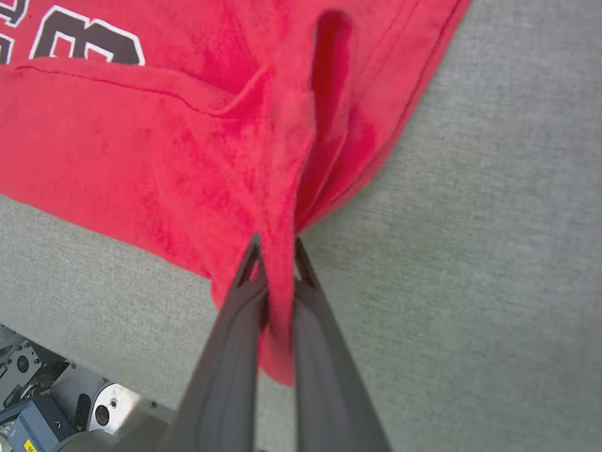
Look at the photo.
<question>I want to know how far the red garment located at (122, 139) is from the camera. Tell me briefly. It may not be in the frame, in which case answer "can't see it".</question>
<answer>Depth: 14.8cm.</answer>
